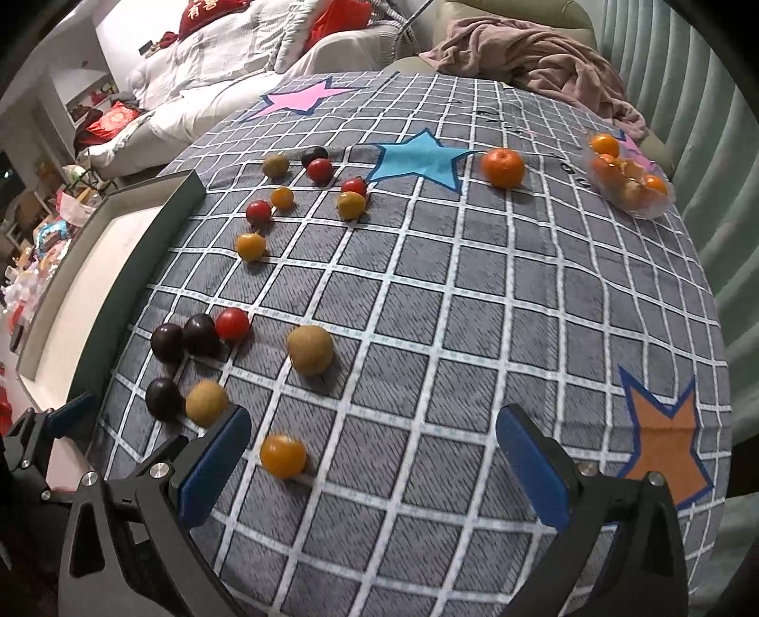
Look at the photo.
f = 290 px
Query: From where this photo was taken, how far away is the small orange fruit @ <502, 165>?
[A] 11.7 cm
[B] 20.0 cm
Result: B
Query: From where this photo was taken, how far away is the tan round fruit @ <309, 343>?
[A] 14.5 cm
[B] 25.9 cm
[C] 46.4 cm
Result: A
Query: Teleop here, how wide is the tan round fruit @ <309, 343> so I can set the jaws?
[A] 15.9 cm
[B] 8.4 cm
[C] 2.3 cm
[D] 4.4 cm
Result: C
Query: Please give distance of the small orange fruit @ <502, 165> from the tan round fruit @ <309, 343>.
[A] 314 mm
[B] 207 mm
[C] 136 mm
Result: B
